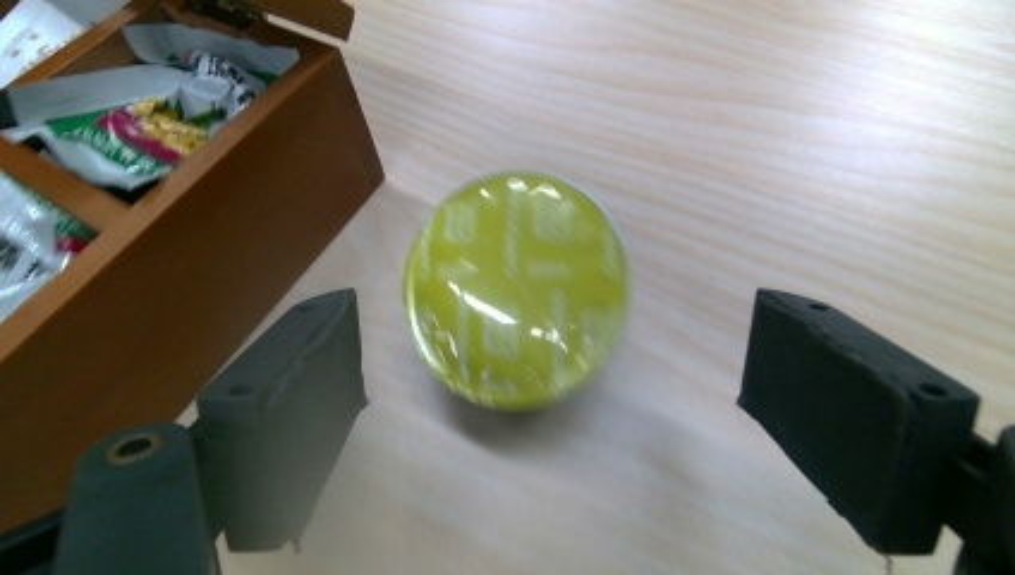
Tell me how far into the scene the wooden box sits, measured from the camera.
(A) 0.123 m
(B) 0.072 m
A
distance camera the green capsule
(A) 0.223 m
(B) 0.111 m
B
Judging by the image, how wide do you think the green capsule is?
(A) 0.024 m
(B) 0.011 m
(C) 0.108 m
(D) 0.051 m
D
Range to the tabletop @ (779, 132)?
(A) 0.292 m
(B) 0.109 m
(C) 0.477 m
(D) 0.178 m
D
